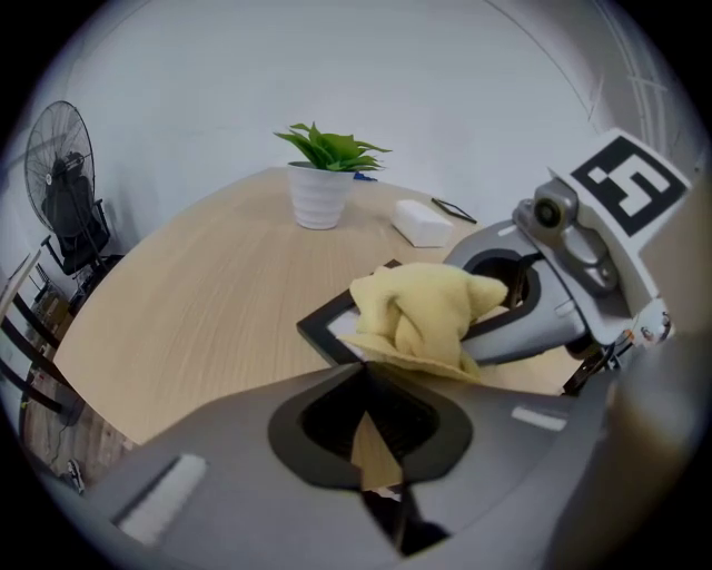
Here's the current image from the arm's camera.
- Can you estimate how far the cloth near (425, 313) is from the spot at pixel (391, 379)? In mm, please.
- roughly 42mm
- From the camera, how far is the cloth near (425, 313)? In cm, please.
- roughly 6.3cm
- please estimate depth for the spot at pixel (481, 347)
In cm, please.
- roughly 7.4cm
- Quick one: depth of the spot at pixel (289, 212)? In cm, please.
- roughly 30.0cm
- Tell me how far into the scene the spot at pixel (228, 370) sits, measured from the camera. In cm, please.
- roughly 9.4cm
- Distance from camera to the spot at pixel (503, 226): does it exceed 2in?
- yes
